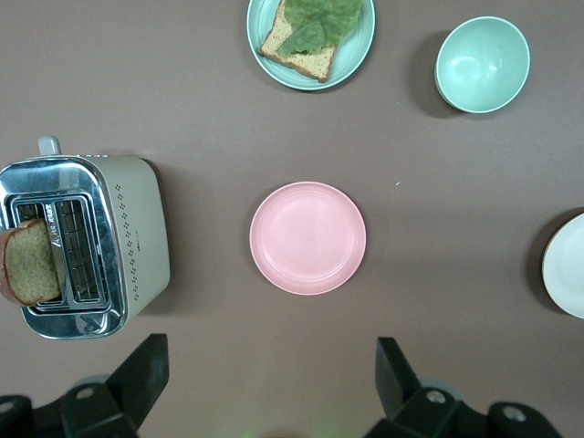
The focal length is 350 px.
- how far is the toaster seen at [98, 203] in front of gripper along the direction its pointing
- Roughly 0.296 m
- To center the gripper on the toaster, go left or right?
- Left
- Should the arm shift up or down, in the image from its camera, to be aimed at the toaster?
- Up
